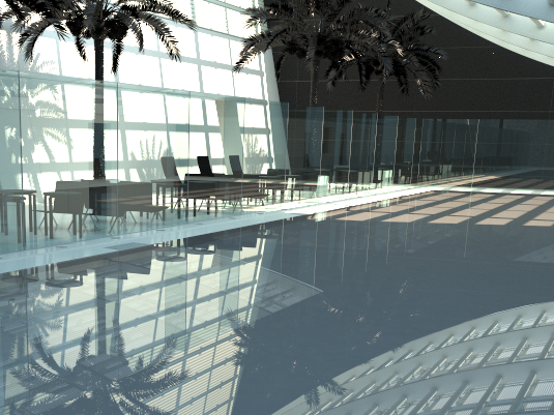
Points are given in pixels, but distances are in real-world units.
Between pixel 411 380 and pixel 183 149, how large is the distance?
1252 cm

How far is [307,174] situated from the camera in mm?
26082

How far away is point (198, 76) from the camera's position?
3481cm

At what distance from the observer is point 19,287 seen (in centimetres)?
1079

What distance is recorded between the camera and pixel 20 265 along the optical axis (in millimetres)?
12588

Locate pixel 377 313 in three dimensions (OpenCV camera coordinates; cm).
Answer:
(109, 114, 990)

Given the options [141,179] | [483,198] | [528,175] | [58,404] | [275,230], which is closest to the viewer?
[58,404]

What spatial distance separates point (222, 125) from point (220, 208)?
70.1 inches

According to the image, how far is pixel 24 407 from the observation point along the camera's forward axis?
19.3ft

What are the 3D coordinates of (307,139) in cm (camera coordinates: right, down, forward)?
(79, -179, 2586)

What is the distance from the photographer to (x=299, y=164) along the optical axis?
25468 mm

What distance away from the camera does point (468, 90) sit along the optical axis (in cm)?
3935

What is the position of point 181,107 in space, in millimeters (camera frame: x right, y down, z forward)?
(-1920, -1961, 18769)

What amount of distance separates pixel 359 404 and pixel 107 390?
1.82 m

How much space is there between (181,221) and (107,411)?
1321 cm

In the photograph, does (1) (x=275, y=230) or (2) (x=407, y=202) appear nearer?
(1) (x=275, y=230)

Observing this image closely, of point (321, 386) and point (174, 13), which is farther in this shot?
point (174, 13)

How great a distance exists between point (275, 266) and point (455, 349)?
214 inches

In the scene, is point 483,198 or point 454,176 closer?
point 483,198

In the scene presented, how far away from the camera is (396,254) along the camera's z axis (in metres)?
15.4

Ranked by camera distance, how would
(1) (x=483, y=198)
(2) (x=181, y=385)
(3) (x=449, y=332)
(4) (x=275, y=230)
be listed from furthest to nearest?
(1) (x=483, y=198) > (4) (x=275, y=230) > (3) (x=449, y=332) > (2) (x=181, y=385)

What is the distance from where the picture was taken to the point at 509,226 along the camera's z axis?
21.4m

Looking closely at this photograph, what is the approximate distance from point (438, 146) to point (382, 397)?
32.7 m
